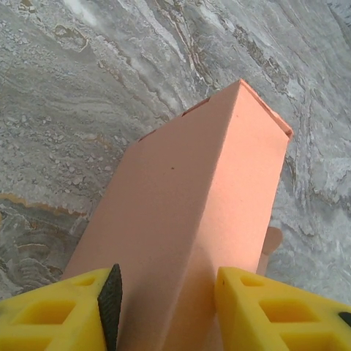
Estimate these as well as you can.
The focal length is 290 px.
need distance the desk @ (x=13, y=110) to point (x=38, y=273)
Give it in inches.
3.5in

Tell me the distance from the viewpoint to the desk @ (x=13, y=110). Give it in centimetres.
15.2cm

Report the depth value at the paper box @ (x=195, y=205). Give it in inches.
3.9in

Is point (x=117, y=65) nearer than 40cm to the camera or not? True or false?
true

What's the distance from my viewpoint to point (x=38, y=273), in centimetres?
14.8cm

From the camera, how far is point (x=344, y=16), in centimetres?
67.5cm

